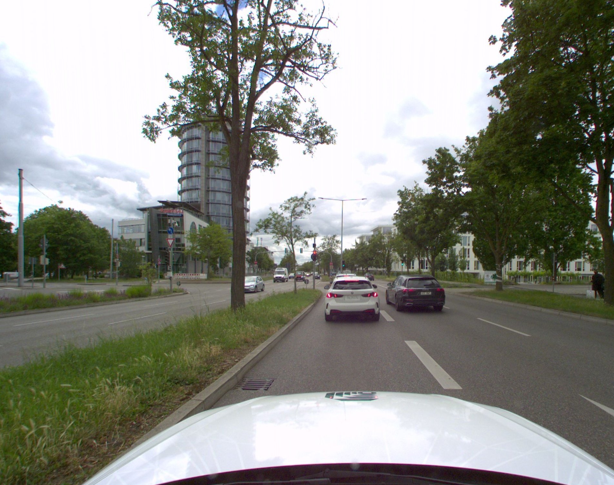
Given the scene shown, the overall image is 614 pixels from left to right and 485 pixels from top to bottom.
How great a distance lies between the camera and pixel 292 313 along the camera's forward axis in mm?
10591

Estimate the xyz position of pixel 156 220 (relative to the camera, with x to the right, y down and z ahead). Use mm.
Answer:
(-31491, -4428, 72625)

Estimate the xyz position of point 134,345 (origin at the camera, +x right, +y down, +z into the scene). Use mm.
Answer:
(-2935, 1775, 5709)

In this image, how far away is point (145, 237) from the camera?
7376 centimetres

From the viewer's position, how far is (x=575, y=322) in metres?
8.25

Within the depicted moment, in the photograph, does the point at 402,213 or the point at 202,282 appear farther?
the point at 202,282

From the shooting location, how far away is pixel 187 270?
248 feet

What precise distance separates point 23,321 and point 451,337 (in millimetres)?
14483

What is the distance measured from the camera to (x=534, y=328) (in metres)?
7.57

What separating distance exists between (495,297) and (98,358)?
16.3 meters

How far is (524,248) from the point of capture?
98.9ft

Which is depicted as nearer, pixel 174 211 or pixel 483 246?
pixel 483 246

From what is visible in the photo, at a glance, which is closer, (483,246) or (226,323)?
(226,323)

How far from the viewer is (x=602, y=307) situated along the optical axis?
29.3 feet

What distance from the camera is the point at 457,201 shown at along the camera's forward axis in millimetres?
20067

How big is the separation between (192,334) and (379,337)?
13.6 feet

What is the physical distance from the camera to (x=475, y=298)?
1674 cm

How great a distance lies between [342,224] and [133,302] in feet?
90.3

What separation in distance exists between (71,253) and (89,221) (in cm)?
1140

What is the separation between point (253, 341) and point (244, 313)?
2.17 metres

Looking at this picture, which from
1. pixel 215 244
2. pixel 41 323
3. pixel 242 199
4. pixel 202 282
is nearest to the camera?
pixel 242 199

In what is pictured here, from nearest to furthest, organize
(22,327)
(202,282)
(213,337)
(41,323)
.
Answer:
(213,337), (22,327), (41,323), (202,282)

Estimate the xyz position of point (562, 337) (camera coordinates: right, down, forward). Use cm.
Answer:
(590, 212, 637)
